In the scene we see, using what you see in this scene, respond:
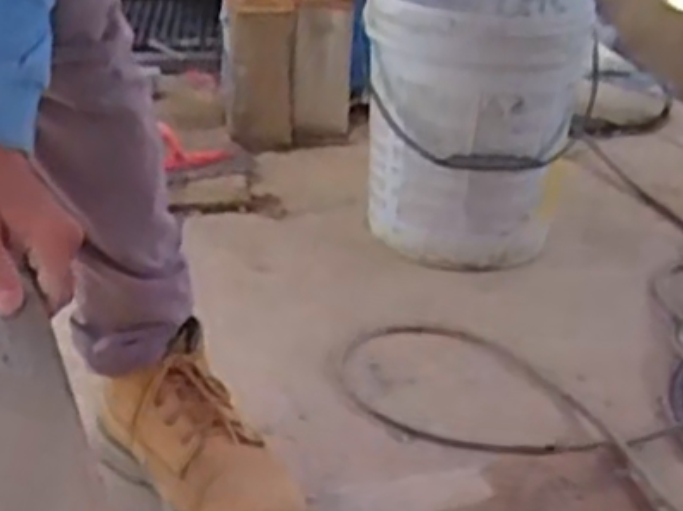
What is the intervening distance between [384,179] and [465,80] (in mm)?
186

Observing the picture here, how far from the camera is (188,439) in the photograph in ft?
3.265

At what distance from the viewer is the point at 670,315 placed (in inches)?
55.21

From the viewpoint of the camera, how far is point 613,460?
1.128 m

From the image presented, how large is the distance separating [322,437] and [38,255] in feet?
1.643

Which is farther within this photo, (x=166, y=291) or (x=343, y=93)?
(x=343, y=93)

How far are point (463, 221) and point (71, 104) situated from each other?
2.315ft

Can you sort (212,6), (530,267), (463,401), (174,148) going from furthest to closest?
(212,6) > (174,148) > (530,267) > (463,401)

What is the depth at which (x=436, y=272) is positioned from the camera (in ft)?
4.898

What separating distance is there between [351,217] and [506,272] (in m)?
0.239

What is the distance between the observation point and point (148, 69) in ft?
6.719

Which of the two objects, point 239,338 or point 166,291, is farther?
point 239,338

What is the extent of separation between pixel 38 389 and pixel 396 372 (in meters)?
0.672

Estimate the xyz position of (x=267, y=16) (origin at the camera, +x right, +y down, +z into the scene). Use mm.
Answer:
(-114, -371, 1754)

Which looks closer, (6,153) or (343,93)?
(6,153)

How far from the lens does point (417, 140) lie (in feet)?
4.665

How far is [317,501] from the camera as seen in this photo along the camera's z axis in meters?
1.051

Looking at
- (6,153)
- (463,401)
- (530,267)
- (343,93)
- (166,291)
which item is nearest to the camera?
(6,153)

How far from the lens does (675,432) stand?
3.913ft

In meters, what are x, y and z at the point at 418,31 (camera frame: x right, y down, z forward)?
(0.094, -0.270, 1.356)

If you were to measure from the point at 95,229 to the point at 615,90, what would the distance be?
1357 millimetres

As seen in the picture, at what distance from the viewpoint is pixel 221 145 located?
70.35 inches

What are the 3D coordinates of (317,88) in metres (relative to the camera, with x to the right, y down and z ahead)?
(-0.040, -0.280, 1.890)
